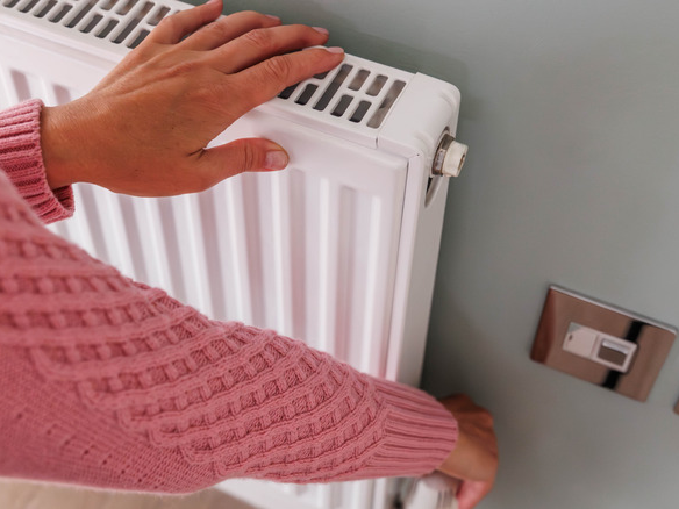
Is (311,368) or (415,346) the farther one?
(415,346)

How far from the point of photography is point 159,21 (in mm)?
576

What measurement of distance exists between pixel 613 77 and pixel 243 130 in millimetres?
266

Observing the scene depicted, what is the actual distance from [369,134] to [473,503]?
0.50 m

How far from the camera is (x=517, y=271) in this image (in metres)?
0.67

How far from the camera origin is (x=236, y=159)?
507mm

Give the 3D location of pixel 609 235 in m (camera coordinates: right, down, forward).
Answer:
(0.22, -0.02, 0.59)

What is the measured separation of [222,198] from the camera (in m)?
0.60

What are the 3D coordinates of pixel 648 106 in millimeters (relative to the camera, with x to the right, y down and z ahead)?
(216, -104, 505)

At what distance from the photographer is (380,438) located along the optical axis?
1.83 ft

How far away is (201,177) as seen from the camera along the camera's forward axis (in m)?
0.51

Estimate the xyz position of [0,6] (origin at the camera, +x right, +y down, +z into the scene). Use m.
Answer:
(-0.28, -0.21, 0.57)

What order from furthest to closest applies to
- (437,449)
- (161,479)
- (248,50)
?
1. (437,449)
2. (248,50)
3. (161,479)

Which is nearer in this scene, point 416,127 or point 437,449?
point 416,127

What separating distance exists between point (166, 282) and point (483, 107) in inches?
14.6

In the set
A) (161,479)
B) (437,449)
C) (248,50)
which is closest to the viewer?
(161,479)

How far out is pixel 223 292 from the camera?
2.34ft

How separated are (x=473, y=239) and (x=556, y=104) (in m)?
0.17

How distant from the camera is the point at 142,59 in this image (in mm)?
509

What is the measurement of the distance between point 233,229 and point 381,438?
22cm

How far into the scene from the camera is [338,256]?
59 centimetres

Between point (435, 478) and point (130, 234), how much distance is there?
1.41 ft
